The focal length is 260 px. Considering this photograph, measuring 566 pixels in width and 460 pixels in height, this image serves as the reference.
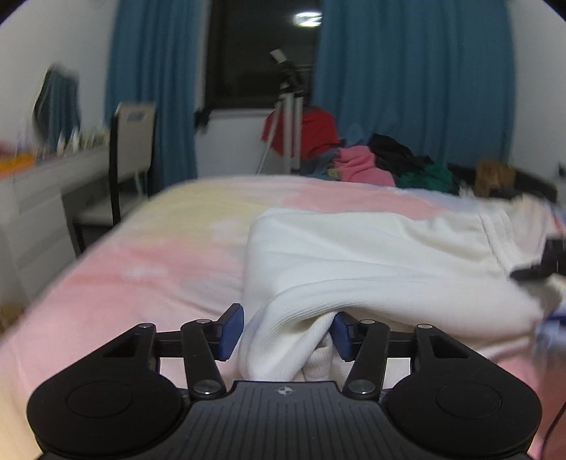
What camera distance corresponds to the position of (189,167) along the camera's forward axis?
1788 millimetres

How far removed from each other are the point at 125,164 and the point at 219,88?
102.4 centimetres

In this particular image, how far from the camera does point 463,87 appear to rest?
4.582ft

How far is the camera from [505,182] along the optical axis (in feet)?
4.500

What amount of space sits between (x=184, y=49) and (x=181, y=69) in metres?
0.164

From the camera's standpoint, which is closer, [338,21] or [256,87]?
[338,21]

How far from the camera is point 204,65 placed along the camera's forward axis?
1.594m

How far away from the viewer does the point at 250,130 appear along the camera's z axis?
1743 millimetres

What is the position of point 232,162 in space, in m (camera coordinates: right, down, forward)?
(-0.385, -0.617, 1.857)

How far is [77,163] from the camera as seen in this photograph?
3.203 ft

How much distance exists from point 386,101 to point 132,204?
1.799m

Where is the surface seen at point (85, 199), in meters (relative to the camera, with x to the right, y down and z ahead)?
(-1.451, -0.348, 1.510)

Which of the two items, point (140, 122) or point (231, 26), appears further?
point (231, 26)

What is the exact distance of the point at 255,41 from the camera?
5.007 ft

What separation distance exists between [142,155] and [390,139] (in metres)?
1.537

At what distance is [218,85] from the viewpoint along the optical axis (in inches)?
67.08

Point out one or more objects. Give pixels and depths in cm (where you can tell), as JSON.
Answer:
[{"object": "chair", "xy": [131, 152], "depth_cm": 114.4}, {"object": "pastel bedspread", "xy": [159, 255]}, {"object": "white knit garment", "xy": [371, 255]}, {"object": "tripod", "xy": [288, 106], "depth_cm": 112.2}, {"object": "white desk", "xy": [39, 191]}]
